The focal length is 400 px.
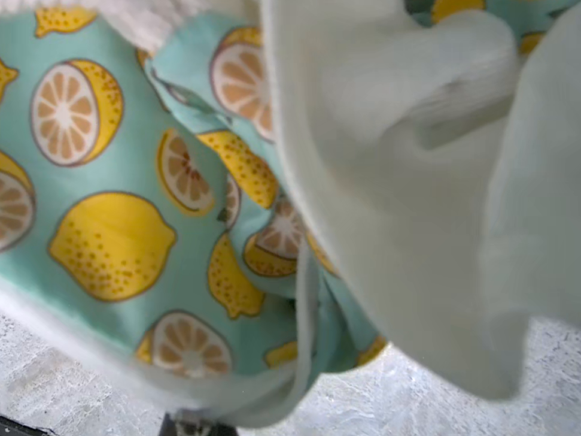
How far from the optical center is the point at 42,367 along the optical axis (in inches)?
8.27

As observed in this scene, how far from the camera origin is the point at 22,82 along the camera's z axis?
2.64 inches

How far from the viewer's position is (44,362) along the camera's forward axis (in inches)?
8.24

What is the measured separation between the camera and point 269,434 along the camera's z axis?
0.623 ft

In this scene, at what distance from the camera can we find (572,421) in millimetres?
175
